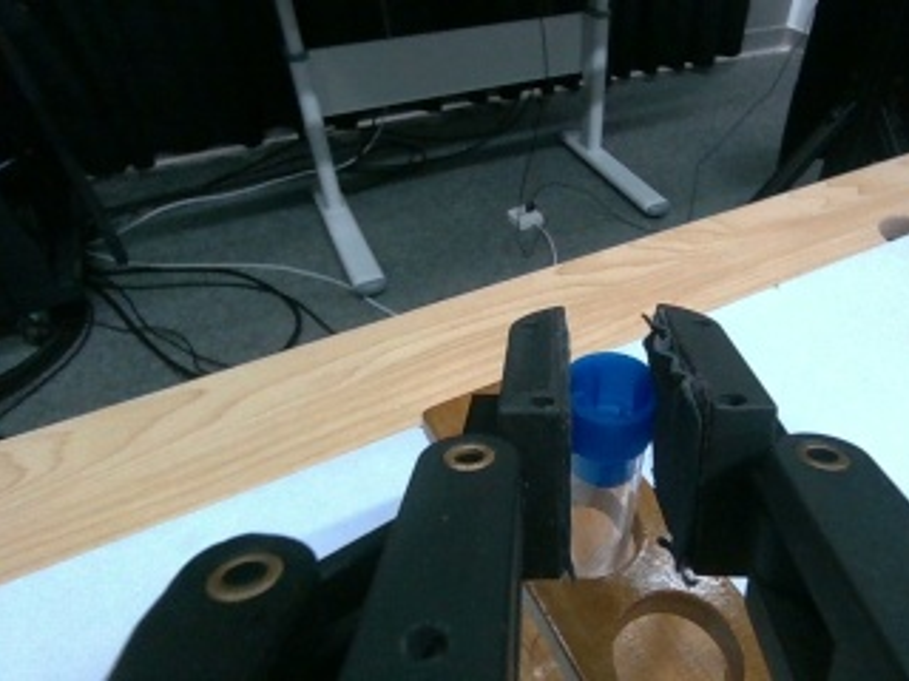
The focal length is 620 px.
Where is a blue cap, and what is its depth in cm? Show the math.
Location: (612, 375)
Edge pixels: (613, 353), (613, 483)
Size in pixels = 483 - 353 = 130 px
Physical size ~ 2.1 cm
Distance = focal length * physical size / size in pixels = 620 * 2.1 / 130 = 10.0 cm
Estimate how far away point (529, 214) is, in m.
1.559
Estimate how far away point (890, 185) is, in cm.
45.9
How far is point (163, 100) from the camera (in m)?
1.696
